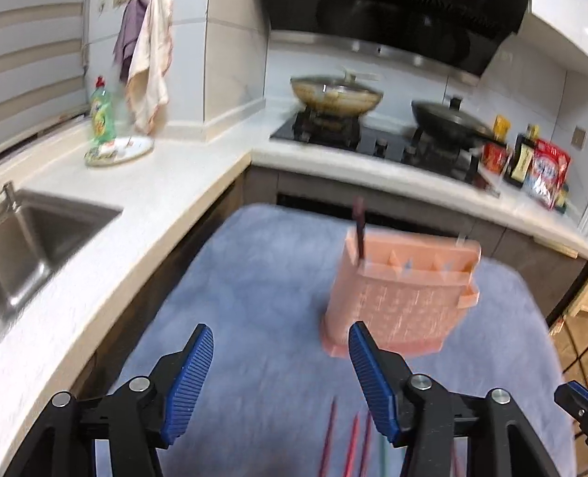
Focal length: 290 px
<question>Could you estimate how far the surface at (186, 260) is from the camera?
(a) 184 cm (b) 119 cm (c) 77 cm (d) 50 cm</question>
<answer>d</answer>
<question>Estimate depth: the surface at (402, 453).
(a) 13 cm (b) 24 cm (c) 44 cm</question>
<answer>b</answer>
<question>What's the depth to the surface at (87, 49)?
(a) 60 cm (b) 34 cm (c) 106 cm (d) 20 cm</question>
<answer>a</answer>
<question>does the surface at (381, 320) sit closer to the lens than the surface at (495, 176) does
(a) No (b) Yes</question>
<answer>b</answer>
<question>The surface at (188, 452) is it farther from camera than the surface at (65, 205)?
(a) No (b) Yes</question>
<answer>a</answer>
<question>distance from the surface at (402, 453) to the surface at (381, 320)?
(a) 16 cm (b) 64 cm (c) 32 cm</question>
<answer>a</answer>
